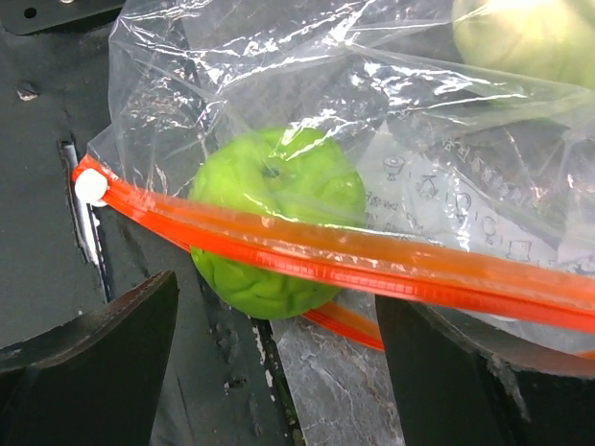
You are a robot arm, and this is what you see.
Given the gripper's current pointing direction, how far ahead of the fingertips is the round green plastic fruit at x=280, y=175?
20 millimetres
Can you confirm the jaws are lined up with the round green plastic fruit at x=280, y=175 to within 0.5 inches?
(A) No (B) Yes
A
